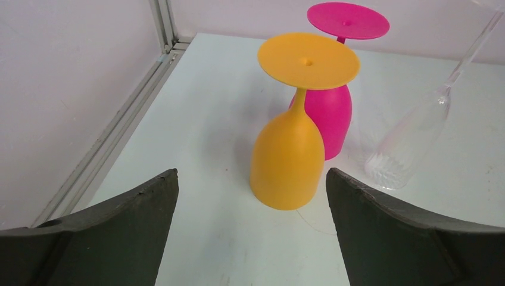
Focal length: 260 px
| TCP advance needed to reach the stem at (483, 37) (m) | 0.101 |
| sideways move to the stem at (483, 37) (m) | 0.173 right |
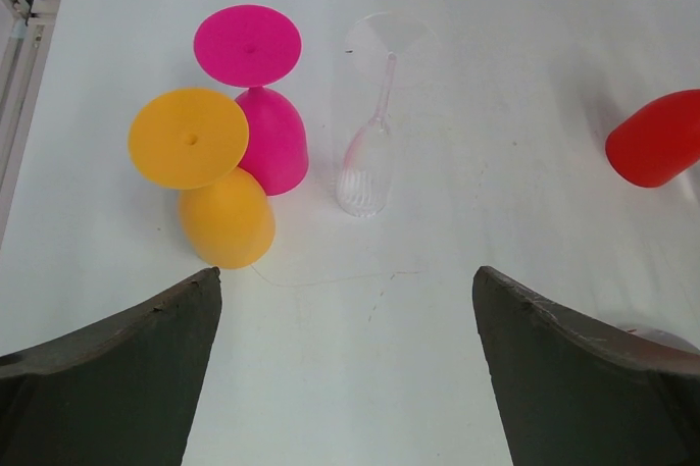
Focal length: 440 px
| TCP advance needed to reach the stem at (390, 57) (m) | 0.171 |
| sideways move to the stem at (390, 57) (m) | 0.027 right |
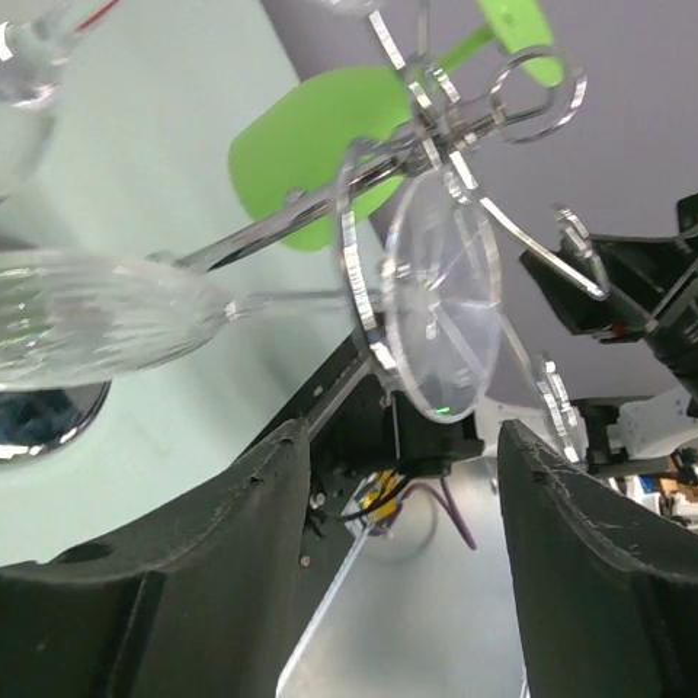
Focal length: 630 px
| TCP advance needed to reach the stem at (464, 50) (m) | 0.216 |
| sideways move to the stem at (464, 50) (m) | 0.029 right |
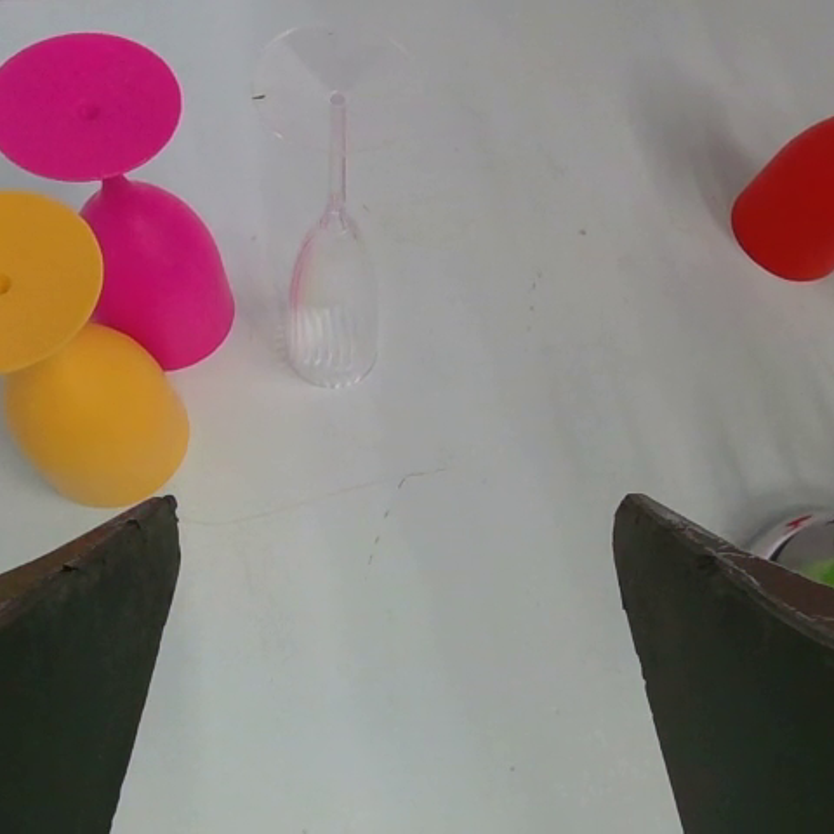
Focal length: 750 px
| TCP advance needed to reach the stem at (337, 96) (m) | 0.177 |
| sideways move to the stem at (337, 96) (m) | 0.021 left |
